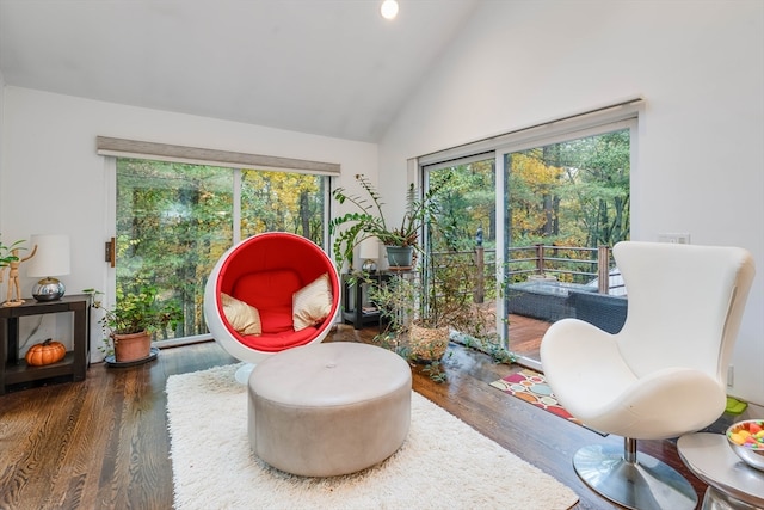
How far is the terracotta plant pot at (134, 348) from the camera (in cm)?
306.4
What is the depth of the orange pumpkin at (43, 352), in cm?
270.1
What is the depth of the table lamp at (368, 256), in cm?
419.5
